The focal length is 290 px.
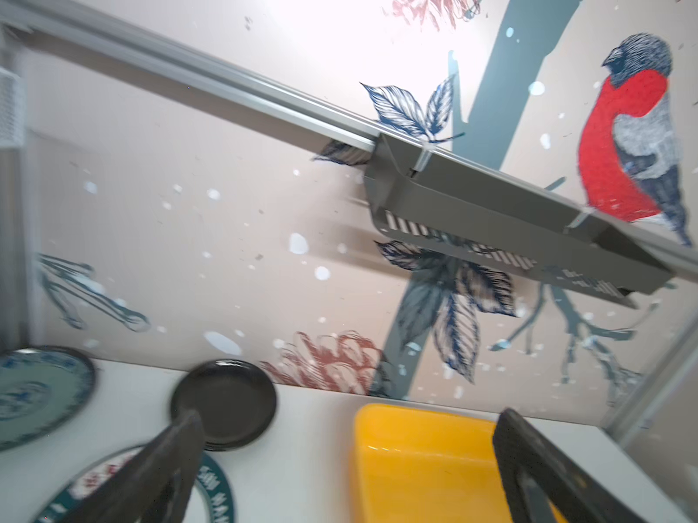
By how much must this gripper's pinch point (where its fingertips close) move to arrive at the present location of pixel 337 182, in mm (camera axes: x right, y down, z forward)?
(-15, -158, 335)

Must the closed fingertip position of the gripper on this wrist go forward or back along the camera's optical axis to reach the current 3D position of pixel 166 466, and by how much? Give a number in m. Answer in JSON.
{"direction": "back", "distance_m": 0.018}

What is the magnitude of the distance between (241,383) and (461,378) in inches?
17.22

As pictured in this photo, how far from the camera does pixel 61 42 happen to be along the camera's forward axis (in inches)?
12.26

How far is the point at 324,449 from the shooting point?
44.0 cm

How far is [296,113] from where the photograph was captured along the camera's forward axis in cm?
34.4

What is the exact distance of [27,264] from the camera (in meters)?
0.386

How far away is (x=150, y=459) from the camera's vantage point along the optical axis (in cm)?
7.3

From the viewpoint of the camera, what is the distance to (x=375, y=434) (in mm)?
456

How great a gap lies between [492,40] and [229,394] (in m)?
0.610

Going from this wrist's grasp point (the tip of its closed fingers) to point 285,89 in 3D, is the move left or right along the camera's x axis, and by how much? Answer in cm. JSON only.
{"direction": "left", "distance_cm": 7.3}

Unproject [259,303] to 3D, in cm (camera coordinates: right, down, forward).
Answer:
(-14.5, 6.3, 48.0)

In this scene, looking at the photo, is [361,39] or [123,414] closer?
[361,39]

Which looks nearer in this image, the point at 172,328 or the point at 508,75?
the point at 508,75

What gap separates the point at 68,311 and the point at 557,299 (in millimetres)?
839

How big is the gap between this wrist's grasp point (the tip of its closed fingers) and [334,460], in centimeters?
39.9

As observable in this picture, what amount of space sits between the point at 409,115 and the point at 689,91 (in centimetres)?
45.7

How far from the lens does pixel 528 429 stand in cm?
8.2

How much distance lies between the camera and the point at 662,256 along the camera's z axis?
517mm

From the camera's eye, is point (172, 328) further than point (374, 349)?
No

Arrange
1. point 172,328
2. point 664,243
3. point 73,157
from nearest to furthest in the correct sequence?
1. point 73,157
2. point 172,328
3. point 664,243

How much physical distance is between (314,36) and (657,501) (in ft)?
3.161

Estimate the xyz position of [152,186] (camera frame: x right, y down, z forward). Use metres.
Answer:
(-0.260, -0.093, 0.386)

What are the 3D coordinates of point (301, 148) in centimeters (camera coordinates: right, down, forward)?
(-6.5, -14.6, 40.3)

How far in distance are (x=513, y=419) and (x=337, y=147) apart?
0.382m

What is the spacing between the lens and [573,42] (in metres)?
0.410

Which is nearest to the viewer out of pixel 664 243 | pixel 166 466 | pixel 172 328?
pixel 166 466
